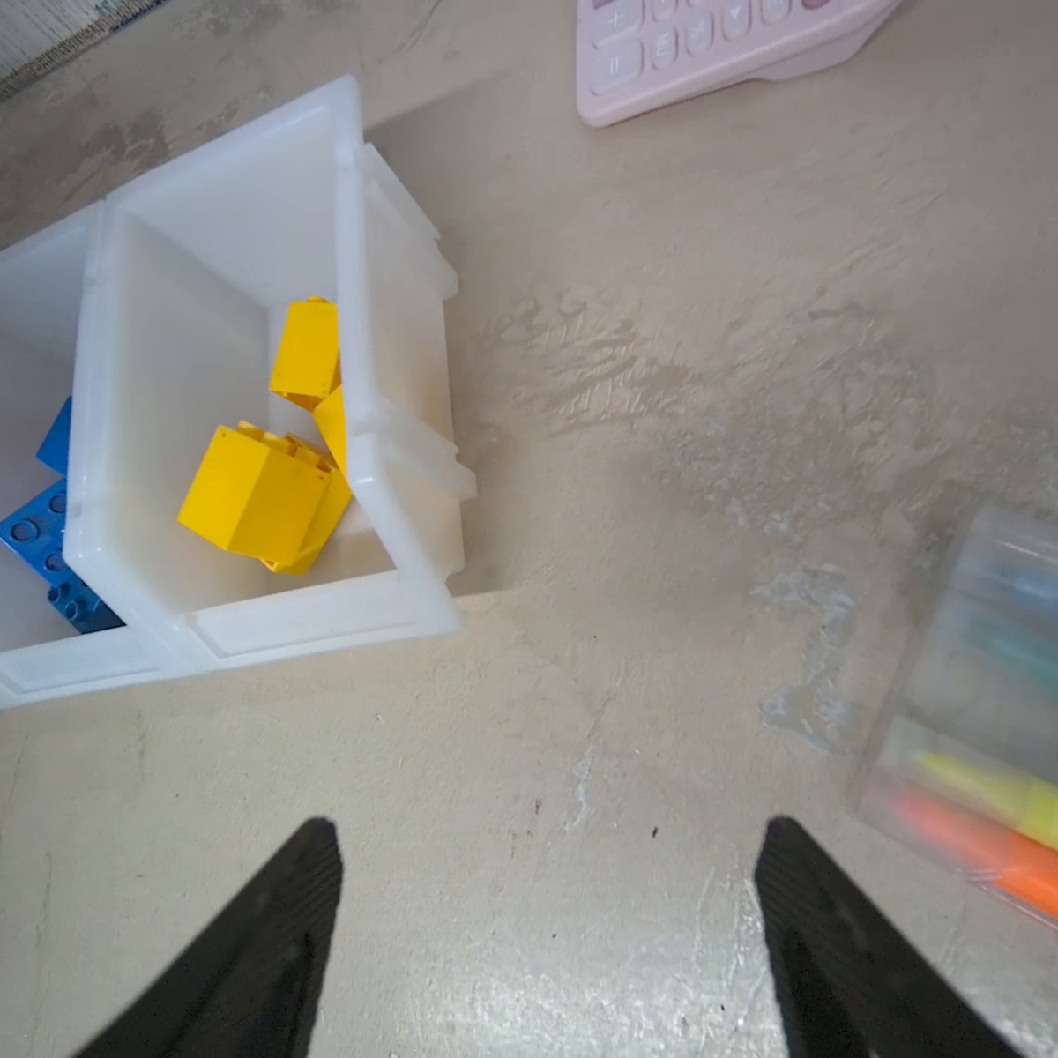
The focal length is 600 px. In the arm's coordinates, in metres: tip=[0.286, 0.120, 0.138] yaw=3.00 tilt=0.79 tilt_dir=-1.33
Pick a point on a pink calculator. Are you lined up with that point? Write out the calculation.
Pink calculator: at (656, 49)
Where the gripper would land if lowered straight down: (669, 763)
Offset right in the picture ≈ 0.013 m (measured parallel to the ground, though from here the point appears left of the landing spot)
Offset up in the picture ≈ 0.256 m
Picture right, in the arm's axes = (cos(yaw), sin(yaw)) = (cos(3.00), sin(3.00)) = (-0.990, 0.141)
Picture up, in the arm's axes = (-sin(yaw), cos(yaw)) = (-0.141, -0.990)
Move = offset right · picture right + offset up · picture up = 0.013 · (-0.990, 0.141) + 0.256 · (-0.141, -0.990) = (-0.049, -0.252) m
Goal = tip + move = (0.286, 0.120) + (-0.049, -0.252) = (0.237, -0.132) m
Length of the move = √((-0.049)² + (-0.252)²) = 0.257 m
Lined up (within 0.02 m)? 0.257 ≥ 0.02, so no
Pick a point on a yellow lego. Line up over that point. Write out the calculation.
Yellow lego: at (309, 350)
Where the gripper would land if lowered straight down: (669, 763)
Offset right in the picture ≈ -0.136 m
Offset up in the picture ≈ 0.153 m
Picture right, in the arm's axes = (cos(yaw), sin(yaw)) = (cos(3.00), sin(3.00)) = (-0.990, 0.141)
Picture up, in the arm's axes = (-sin(yaw), cos(yaw)) = (-0.141, -0.990)
Move = offset right · picture right + offset up · picture up = -0.136 · (-0.990, 0.141) + 0.153 · (-0.141, -0.990) = (0.113, -0.171) m
Goal = tip + move = (0.286, 0.120) + (0.113, -0.171) = (0.399, -0.051) m
Length of the move = √(0.113² + (-0.171)²) = 0.205 m
Lined up already (within 0.02 m)? 0.205 ≥ 0.02, so no
